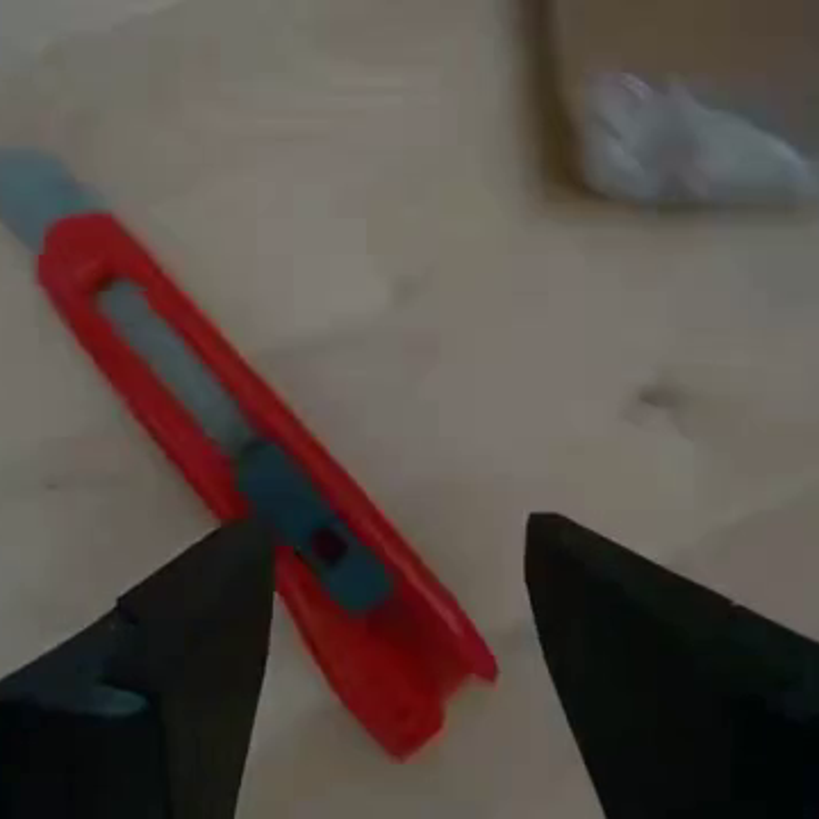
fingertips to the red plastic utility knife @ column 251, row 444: 67 mm
